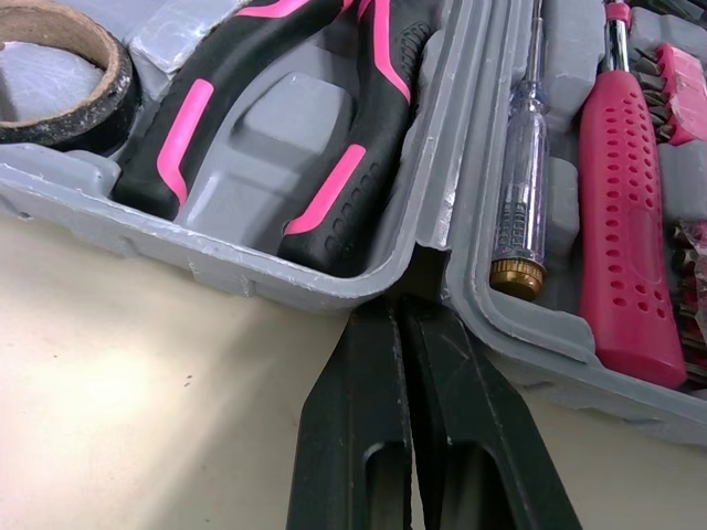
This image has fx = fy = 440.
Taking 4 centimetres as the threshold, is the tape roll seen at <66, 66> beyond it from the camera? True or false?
true

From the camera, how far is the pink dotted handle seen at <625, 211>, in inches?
4.0 inches

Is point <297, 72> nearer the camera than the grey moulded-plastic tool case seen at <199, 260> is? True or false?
false

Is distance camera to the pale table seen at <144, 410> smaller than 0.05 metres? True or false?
false

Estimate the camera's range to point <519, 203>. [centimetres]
9.6 centimetres

